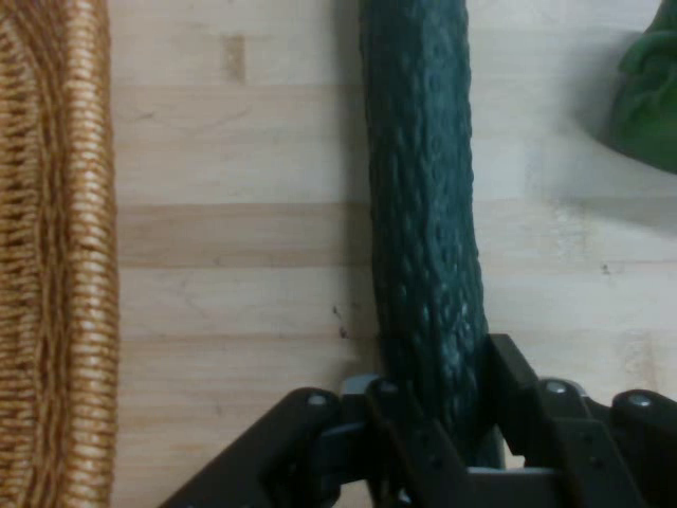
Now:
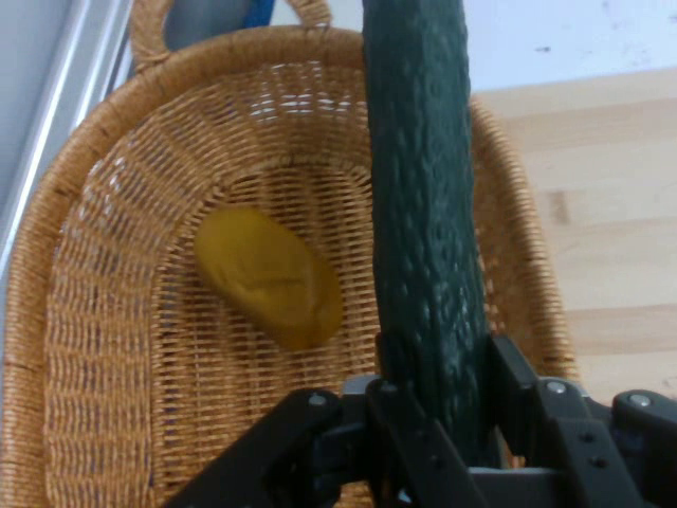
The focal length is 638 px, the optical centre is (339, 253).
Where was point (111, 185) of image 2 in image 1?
out of view
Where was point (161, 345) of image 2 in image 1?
out of view
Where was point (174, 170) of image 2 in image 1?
out of view
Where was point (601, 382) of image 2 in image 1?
[248, 305]
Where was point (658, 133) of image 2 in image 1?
out of view
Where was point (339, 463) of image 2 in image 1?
on the gripper
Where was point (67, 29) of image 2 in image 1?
out of view
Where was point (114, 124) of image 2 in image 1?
out of view
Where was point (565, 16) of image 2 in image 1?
out of view
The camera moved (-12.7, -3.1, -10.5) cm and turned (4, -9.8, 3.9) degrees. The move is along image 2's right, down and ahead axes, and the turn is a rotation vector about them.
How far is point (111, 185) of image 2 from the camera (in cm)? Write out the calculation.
In image 1: out of view, so can't triangulate
Depth by eye ≈ 36.5 cm
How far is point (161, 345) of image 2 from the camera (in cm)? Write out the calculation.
In image 1: out of view, so can't triangulate
Depth by eye ≈ 37.5 cm
